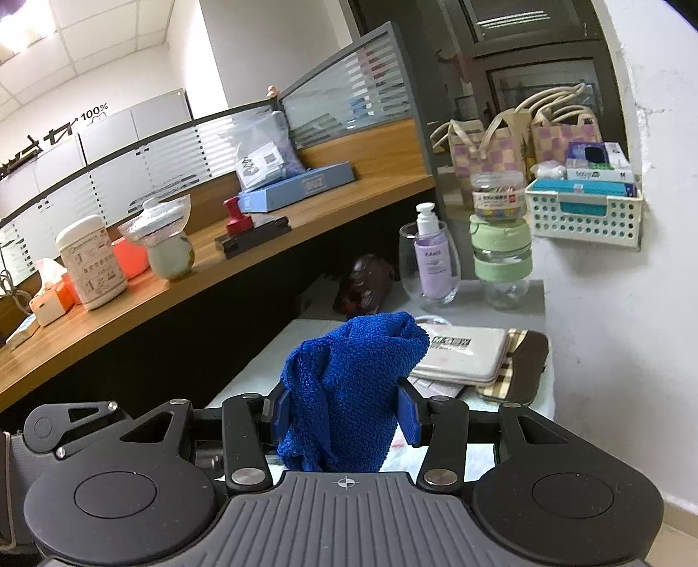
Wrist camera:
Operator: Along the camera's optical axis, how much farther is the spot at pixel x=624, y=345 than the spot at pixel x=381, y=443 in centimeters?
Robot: The spot at pixel x=624, y=345 is farther by 30.9 cm.
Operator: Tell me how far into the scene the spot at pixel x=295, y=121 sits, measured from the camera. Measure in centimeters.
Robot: Around 93.7 cm.
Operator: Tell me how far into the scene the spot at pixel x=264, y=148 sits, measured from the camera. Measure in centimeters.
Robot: Looks like 91.0 cm.
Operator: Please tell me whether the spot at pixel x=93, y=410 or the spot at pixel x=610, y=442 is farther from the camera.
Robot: That would be the spot at pixel x=610, y=442.
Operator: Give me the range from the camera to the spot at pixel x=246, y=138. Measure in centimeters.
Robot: The depth is 90.5 cm.
